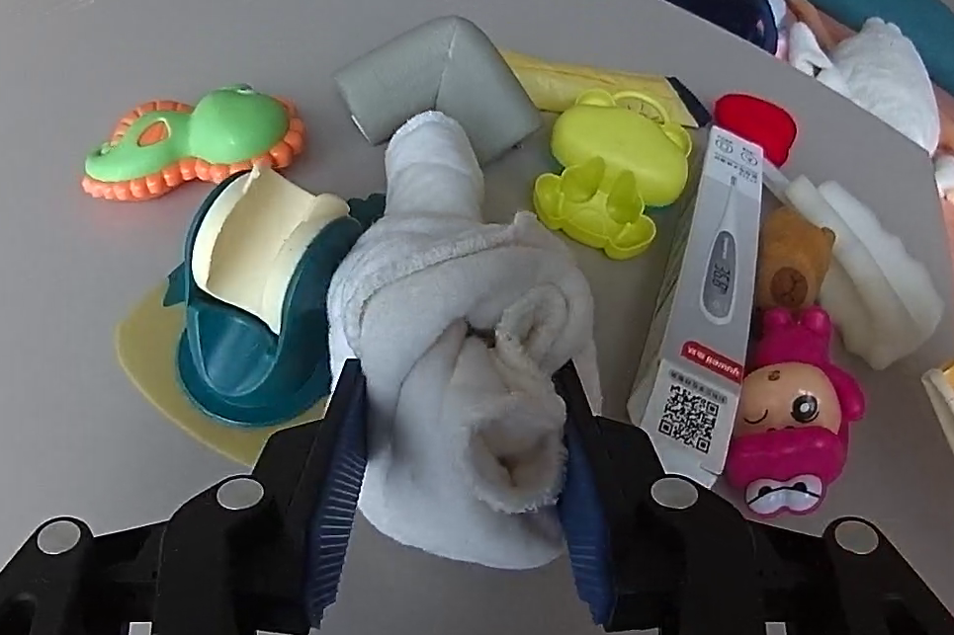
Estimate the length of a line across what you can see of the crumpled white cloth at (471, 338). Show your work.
True size: about 5.3 cm
Opposite edges: (329, 346), (594, 332)
Size in pixels = sqrt((594 - 329)^2 + (346 - 332)^2) = 265 px
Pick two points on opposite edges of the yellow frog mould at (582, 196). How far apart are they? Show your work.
True size: about 4.7 cm
Opposite edges: (539, 176), (656, 232)
Size in pixels = sqrt((656 - 539)^2 + (232 - 176)^2) = 130 px
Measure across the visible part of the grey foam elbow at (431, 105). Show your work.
True size: about 6.0 cm
Opposite edges: (372, 145), (503, 58)
Size in pixels = sqrt((503 - 372)^2 + (145 - 58)^2) = 157 px
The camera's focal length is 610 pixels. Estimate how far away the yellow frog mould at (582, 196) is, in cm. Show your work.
Distance from the camera = focal length * true size / size in pixels = 610 * 4.7 / 130 = 22.1 cm
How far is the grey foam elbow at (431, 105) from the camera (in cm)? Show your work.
Distance from the camera = focal length * true size / size in pixels = 610 * 6.0 / 157 = 23.3 cm
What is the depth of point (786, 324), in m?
0.172
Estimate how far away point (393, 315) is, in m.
0.110
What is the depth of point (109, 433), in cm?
13.6
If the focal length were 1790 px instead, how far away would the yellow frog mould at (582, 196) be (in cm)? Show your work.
Distance from the camera = focal length * true size / size in pixels = 1790 * 4.7 / 130 = 64.7 cm
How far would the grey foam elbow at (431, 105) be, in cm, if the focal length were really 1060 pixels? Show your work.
Distance from the camera = focal length * true size / size in pixels = 1060 * 6.0 / 157 = 40.5 cm
